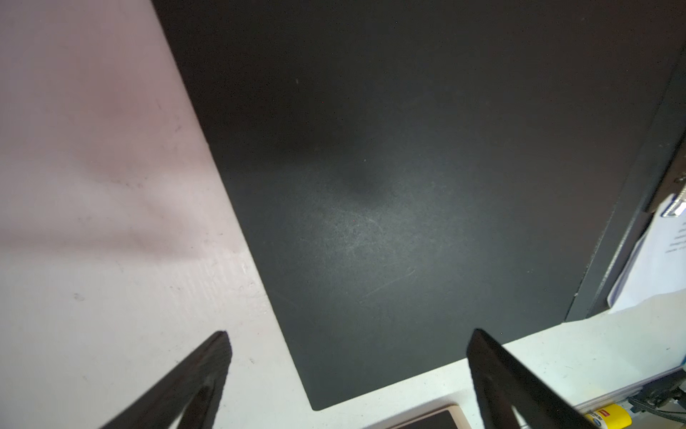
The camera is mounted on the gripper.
- the spot at <414, 256> z distance from camera: 14.2 centimetres
- depth to the spot at <140, 177>: 9.2 centimetres
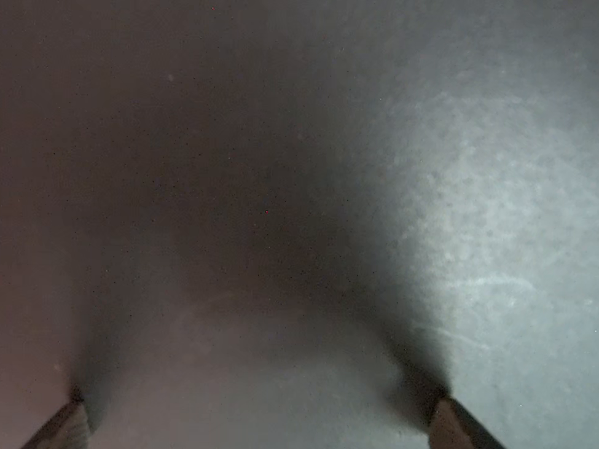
- the spot at <1, 358> z distance from camera: 8.3 centimetres
- depth to the spot at <268, 434>: 10.2 centimetres
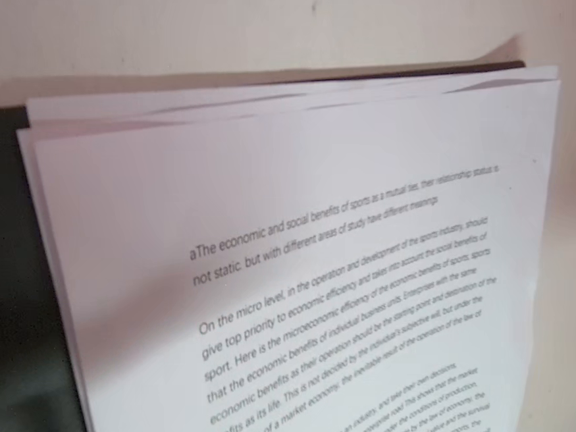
- the spot at <146, 265> z distance from camera: 10.3 centimetres
- depth to the spot at <484, 54>: 20.1 centimetres
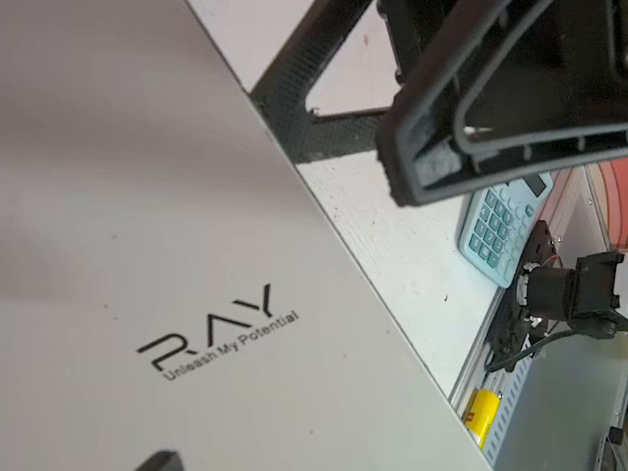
- the spot at <222, 296> z distance from camera: 12.9 centimetres
- depth to the spot at <90, 306>: 12.7 centimetres
